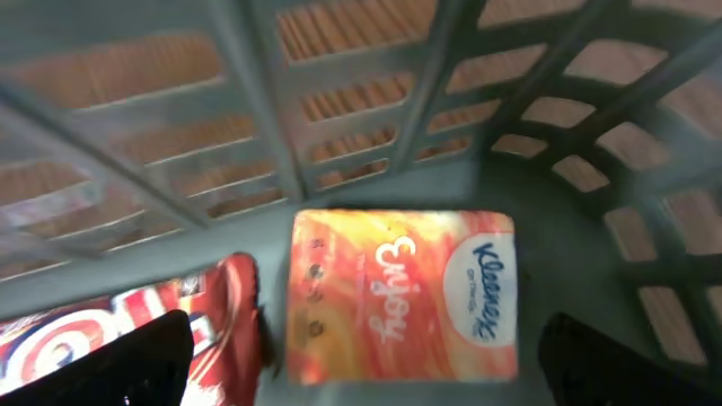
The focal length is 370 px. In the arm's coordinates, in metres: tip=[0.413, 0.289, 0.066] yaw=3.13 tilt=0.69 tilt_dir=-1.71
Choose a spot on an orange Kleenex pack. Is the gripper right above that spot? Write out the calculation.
Orange Kleenex pack: pixel (401, 296)
Spot straight below the gripper: (352, 324)
Gap right in the picture ≈ 0.016 m
Gap up in the picture ≈ 0.009 m
Picture right, in the arm's axes = (cos(yaw), sin(yaw)) = (cos(3.13), sin(3.13)) = (-1.000, 0.012)
Picture up, in the arm's axes = (-sin(yaw), cos(yaw)) = (-0.012, -1.000)
Move = gap right · picture right + gap up · picture up = 0.016 · (-1.000, 0.012) + 0.009 · (-0.012, -1.000) = (-0.016, -0.009) m
Goal = tip + move = (0.413, 0.289) + (-0.016, -0.009) = (0.397, 0.280) m
Distance to move = √((-0.016)² + (-0.009)²) = 0.018 m
Lined up (within 0.02 m)? 0.018 < 0.02, so yes
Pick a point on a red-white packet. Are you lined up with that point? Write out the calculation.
Red-white packet: pixel (231, 324)
Spot straight below the gripper: (352, 324)
Gap right in the picture ≈ -0.041 m
Gap up in the picture ≈ -0.001 m
Picture right, in the arm's axes = (cos(yaw), sin(yaw)) = (cos(3.13), sin(3.13)) = (-1.000, 0.012)
Picture up, in the arm's axes = (-sin(yaw), cos(yaw)) = (-0.012, -1.000)
Move = gap right · picture right + gap up · picture up = -0.041 · (-1.000, 0.012) + (-0.001) · (-0.012, -1.000) = (0.041, 0.001) m
Goal = tip + move = (0.413, 0.289) + (0.041, 0.001) = (0.454, 0.290) m
Distance to move = √(0.041² + 0.001²) = 0.041 m
Lined up (within 0.02 m)? 0.041 ≥ 0.02, so no
